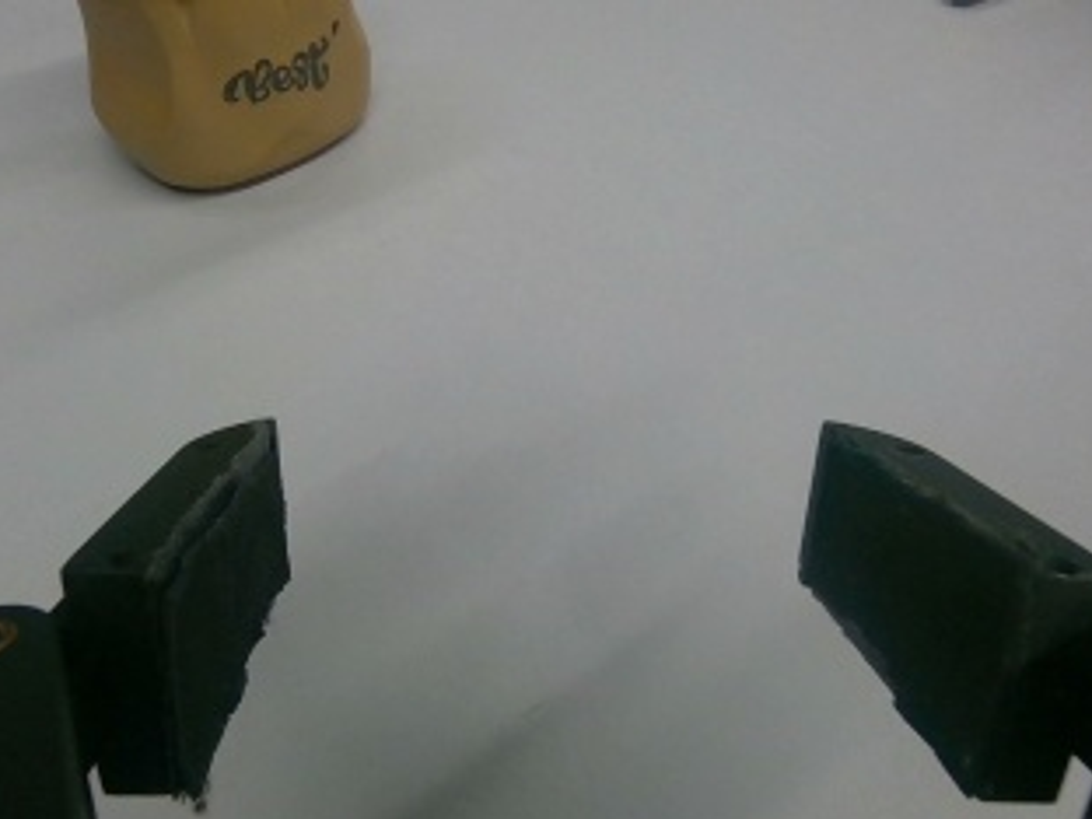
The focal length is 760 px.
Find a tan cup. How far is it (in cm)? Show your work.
Position in the image: (229, 78)
Opposite edges: (92, 94), (369, 94)
Span in pixels = 369 - 92 = 277 px
True span ≈ 8.0 cm
Depth = focal length · true span / span in pixels = 760 · 8.0 / 277 = 21.9 cm
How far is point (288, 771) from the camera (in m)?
0.14
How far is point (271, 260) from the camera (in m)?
0.22
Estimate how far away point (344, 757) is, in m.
0.14
